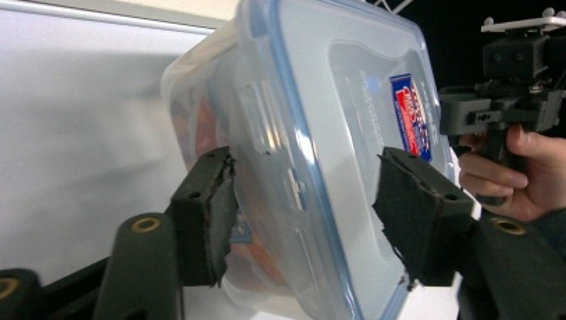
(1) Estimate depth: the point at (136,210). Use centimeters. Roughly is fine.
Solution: 13
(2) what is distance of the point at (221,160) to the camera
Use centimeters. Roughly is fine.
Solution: 9
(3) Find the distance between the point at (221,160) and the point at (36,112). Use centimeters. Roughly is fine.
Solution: 8
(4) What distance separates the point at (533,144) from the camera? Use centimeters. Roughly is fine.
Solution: 24
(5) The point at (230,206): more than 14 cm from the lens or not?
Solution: No
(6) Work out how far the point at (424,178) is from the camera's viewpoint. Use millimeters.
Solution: 83
